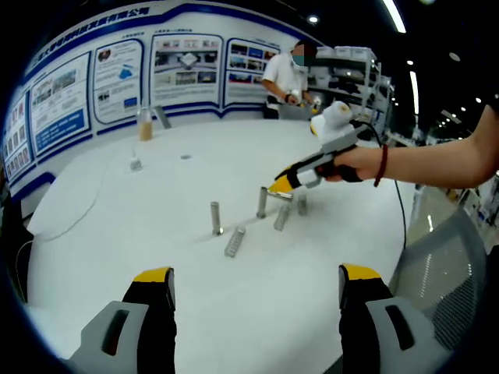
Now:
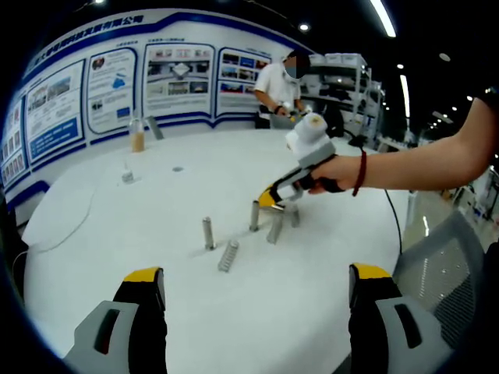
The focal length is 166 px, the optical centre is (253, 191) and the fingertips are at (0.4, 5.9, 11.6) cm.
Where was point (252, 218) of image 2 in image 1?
[259, 205]
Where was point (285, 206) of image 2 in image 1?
[293, 195]
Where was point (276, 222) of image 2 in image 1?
[283, 210]
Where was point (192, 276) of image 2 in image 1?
[199, 262]
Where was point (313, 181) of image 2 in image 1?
[334, 168]
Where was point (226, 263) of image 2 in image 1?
[232, 248]
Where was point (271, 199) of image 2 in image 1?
[288, 184]
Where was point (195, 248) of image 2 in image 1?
[202, 233]
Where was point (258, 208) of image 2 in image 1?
[266, 195]
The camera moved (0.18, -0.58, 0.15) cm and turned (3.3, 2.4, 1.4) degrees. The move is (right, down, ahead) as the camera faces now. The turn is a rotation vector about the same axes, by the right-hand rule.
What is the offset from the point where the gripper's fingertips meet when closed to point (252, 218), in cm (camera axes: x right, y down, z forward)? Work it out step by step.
Same point in image 1: (259, 205)
Lens distortion: small
With the camera's turn undone = (259, 205) rotated by (-3.3, -2.4, -1.4) degrees = (253, 215)
Shift in y = 215 − 218 = -3 px, too small to triangulate
Depth ≈ 27.5 cm
Right of the camera = (x − centre x) × depth ÷ focal length = (252 − 253) × 27.5 ÷ 166 = -0.2 cm
Down from the camera = (y − centre y) × depth ÷ focal length = (218 − 191) × 27.5 ÷ 166 = 4.5 cm
Offset = (right, down, depth) − fingertips = (-0.2, 4.5, 27.5) − (0.4, 5.9, 11.6) = (-0.6, -1.4, 15.9) cm
Between the fingers? no
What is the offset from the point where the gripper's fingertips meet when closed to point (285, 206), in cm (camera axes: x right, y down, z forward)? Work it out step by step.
Same point in image 1: (293, 195)
Lens distortion: small
With the camera's turn undone = (293, 195) rotated by (-3.3, -2.4, -1.4) degrees = (286, 204)
Shift in y = 204 − 206 = -2 px, too small to triangulate
Depth ≈ 34.1 cm
Right of the camera ≈ 6.7 cm
Down from the camera ≈ 3.3 cm
Offset = (right, down, depth) − fingertips = (6.7, 3.3, 34.1) − (0.4, 5.9, 11.6) = (6.3, -2.6, 22.5) cm
Between the fingers? no
